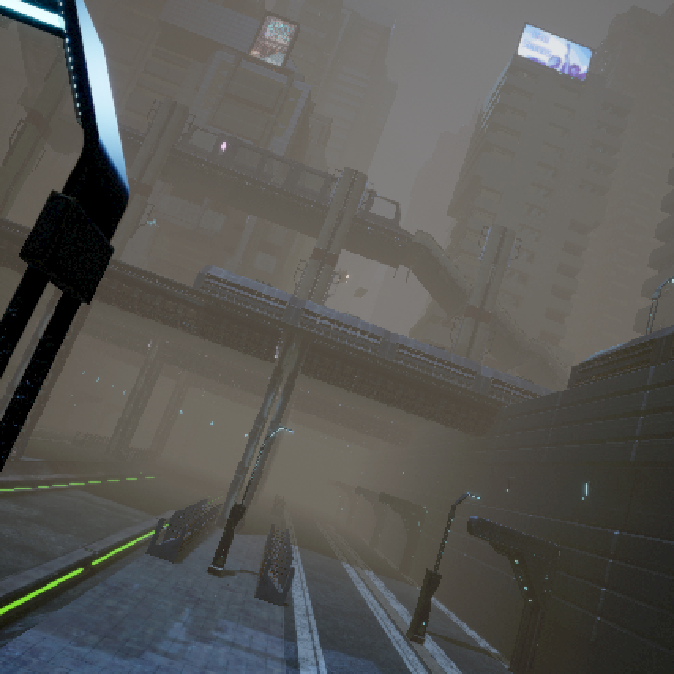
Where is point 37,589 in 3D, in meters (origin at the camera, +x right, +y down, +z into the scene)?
(-7.90, 6.69, 12.79)

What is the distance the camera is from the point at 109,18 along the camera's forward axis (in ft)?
250

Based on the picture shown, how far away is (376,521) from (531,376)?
20.3 m

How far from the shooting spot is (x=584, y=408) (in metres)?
21.2

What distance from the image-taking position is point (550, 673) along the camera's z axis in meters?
17.0

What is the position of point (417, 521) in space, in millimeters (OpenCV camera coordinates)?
(5855, 13529, 35723)

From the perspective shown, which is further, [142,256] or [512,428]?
[142,256]

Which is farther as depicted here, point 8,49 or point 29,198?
point 8,49

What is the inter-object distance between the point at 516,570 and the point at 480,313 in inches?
1075

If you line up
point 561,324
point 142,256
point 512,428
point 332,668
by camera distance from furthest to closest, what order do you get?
point 561,324 > point 142,256 > point 512,428 > point 332,668

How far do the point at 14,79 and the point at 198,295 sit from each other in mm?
64118

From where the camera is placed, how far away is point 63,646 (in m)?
8.66

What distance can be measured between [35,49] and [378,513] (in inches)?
1928

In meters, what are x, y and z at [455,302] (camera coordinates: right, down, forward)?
(11.02, -3.03, 47.43)

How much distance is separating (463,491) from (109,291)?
978 inches

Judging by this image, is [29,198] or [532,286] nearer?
[532,286]

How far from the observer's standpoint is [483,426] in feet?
99.4

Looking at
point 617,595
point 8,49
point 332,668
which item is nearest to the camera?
point 332,668

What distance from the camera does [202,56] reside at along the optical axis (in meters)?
67.3

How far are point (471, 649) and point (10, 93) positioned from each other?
280ft

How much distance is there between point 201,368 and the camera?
49.2 meters

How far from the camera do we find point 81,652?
865 cm

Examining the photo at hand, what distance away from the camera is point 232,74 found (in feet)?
206
